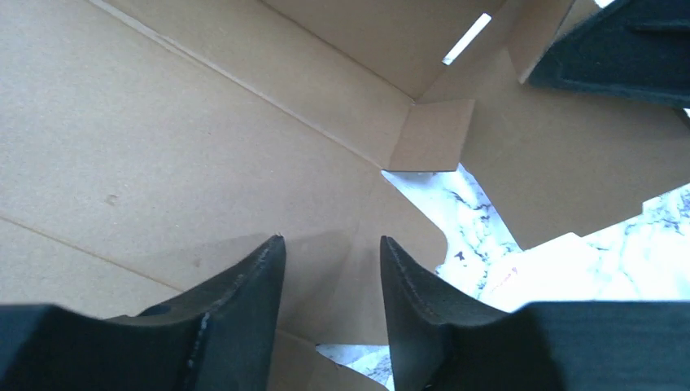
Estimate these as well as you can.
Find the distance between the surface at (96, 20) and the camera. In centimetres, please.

around 15 cm

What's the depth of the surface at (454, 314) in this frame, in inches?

around 3 in

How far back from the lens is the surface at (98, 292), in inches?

around 5 in

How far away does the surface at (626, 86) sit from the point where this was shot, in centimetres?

around 13 cm

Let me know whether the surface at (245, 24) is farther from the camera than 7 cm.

yes

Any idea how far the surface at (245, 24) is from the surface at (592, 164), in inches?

around 7 in

